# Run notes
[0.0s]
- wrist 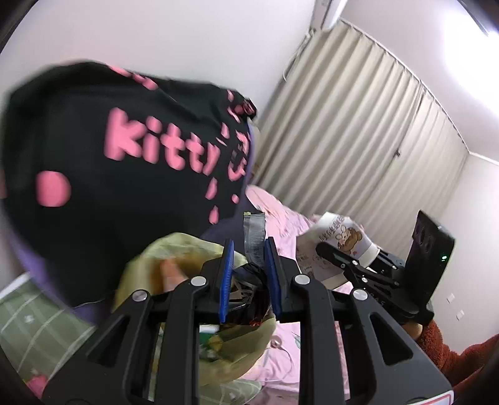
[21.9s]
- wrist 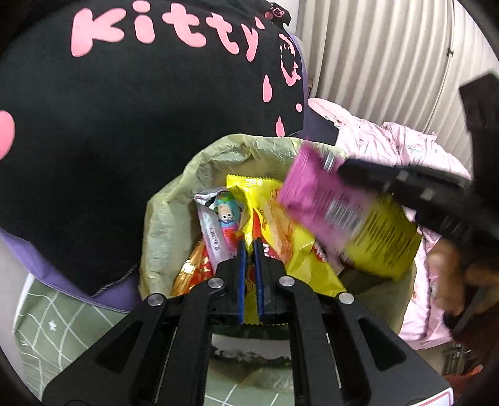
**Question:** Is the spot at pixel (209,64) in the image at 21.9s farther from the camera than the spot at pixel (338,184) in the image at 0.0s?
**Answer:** No.

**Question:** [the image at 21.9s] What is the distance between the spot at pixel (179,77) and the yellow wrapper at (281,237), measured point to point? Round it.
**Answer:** 17 cm.

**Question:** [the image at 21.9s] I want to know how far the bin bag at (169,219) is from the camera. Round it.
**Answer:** 13 cm.

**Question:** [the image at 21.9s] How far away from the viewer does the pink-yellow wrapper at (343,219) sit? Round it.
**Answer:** 12 cm.

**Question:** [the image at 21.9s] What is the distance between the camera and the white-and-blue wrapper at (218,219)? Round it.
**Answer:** 14 cm.

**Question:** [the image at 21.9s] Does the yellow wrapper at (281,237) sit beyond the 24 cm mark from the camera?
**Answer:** No.

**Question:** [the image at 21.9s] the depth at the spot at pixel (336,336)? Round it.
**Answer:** 6 cm.

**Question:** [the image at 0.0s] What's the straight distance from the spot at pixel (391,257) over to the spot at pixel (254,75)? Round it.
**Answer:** 97 cm.

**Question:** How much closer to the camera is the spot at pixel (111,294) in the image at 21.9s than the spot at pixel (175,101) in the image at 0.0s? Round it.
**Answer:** 15 cm.

